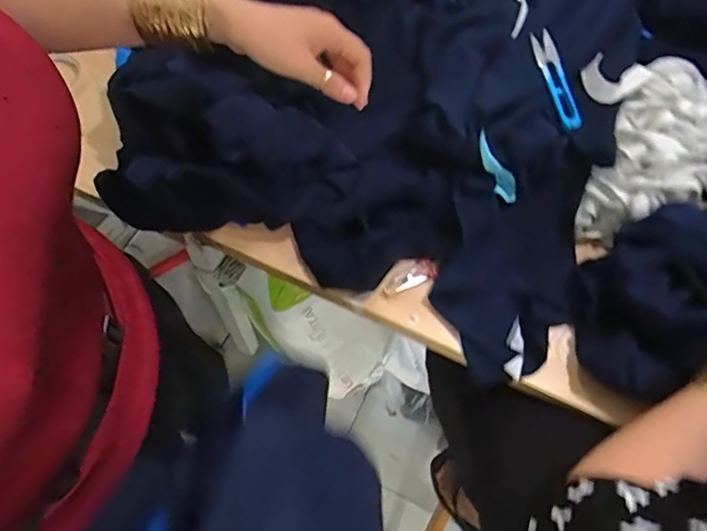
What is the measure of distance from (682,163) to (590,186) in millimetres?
95

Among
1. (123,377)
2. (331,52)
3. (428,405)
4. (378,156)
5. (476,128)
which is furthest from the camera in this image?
(428,405)

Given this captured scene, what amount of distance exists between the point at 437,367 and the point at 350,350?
48.2 centimetres

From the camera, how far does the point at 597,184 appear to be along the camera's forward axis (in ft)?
1.941

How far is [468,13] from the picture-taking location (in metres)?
0.609

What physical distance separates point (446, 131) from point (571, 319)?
0.256 meters

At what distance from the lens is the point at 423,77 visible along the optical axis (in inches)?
23.01

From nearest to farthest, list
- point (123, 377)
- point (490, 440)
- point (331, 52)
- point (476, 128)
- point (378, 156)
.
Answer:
point (123, 377) → point (331, 52) → point (476, 128) → point (378, 156) → point (490, 440)

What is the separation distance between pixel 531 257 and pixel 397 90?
0.824ft

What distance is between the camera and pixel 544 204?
0.586 metres

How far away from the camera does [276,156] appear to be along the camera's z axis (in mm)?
597

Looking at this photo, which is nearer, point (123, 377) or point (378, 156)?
point (123, 377)

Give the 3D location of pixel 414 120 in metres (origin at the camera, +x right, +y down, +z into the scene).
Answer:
(0.069, -0.165, 0.580)

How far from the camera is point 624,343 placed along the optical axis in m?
0.528

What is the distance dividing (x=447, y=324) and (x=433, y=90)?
0.871ft

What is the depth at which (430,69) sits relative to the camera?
0.580 meters

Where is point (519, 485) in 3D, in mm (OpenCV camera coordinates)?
(217, 289, 665)

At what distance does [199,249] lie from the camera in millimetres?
791

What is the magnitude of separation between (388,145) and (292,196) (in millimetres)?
128

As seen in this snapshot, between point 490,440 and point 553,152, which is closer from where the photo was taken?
point 553,152

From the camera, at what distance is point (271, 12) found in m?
0.409

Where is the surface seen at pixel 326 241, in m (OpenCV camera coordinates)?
(-0.031, -0.028, 0.591)

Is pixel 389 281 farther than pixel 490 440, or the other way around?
pixel 490 440
